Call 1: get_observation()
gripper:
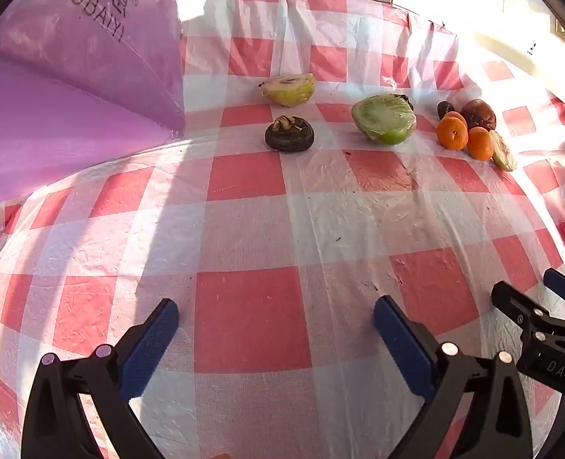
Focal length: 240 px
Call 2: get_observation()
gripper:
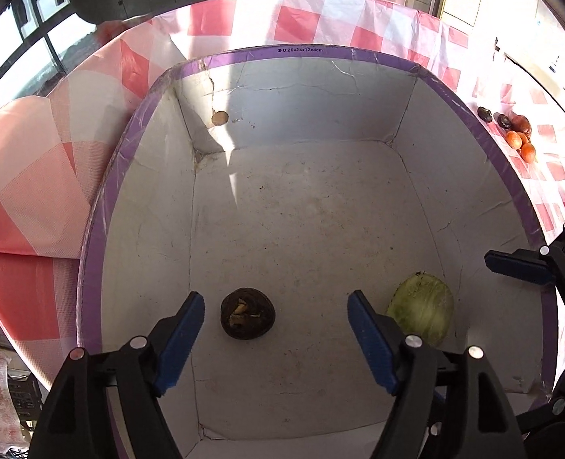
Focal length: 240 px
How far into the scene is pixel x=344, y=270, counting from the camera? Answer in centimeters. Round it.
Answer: roughly 19 centimetres
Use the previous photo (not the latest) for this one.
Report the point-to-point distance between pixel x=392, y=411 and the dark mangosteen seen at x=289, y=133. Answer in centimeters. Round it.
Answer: roughly 20 centimetres
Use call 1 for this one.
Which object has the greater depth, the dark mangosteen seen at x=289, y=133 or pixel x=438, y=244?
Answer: the dark mangosteen seen at x=289, y=133
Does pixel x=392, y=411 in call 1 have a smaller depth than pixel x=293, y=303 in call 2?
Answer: yes
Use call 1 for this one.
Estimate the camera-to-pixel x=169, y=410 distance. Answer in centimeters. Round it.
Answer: roughly 8 centimetres
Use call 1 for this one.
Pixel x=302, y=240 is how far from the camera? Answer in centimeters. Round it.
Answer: roughly 14 centimetres
